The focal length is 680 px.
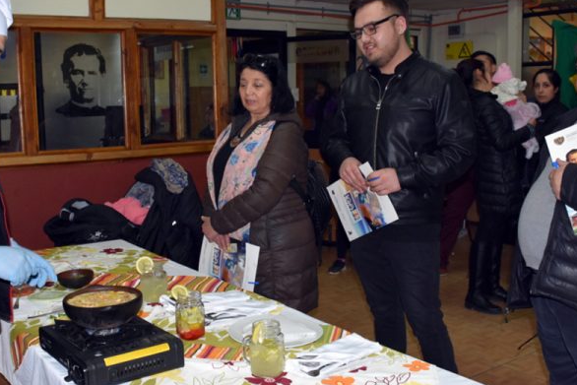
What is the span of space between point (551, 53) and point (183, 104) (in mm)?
3985

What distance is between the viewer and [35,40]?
372 cm

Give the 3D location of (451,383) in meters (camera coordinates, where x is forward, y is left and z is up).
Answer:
(1.42, -0.34, -0.40)

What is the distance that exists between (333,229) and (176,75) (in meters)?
2.20

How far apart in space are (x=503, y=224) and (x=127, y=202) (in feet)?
7.44

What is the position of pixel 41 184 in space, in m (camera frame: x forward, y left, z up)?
(3.77, 1.40, 0.04)

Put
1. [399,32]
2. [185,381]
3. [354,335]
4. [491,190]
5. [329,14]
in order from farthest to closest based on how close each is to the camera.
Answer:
[329,14] → [491,190] → [399,32] → [354,335] → [185,381]

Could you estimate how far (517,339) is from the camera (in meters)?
3.73

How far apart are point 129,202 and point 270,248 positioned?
142cm

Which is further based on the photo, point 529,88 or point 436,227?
point 529,88

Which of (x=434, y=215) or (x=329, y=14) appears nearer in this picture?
(x=434, y=215)

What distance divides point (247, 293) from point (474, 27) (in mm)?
5842

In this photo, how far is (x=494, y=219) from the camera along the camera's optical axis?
416cm

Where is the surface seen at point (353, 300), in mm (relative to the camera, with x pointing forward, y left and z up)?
(4427, -425, -706)

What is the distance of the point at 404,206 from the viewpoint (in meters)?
2.27

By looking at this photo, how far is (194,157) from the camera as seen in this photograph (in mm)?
4311

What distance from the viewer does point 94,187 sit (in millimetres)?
3960

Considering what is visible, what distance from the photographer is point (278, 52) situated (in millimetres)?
6487

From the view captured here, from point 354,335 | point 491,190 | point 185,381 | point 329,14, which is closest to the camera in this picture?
point 185,381

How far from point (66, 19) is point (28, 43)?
26 cm

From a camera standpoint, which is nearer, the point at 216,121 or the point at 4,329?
the point at 4,329

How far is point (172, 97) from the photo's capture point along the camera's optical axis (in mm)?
4344

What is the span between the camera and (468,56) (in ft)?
23.4
